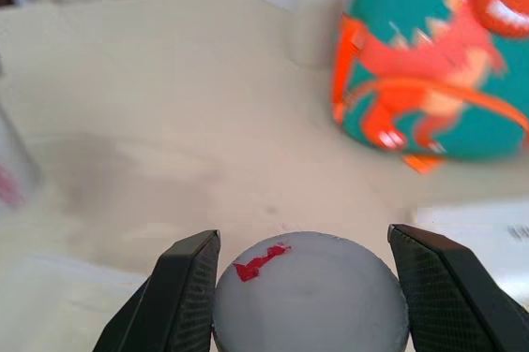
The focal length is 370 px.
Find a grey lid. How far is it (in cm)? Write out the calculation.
Pixel: (307, 313)
Edges: (213, 316), (409, 330)
Span in pixels = sqrt((409 - 213)**2 + (330 - 316)**2) = 196 px
Actual span ~ 4.4 cm
Distance from the camera = focal length * actual span / span in pixels = 370 * 4.4 / 196 = 8.3 cm
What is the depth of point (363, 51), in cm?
38.5
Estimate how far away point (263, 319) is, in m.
0.08
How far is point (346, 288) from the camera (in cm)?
8.8
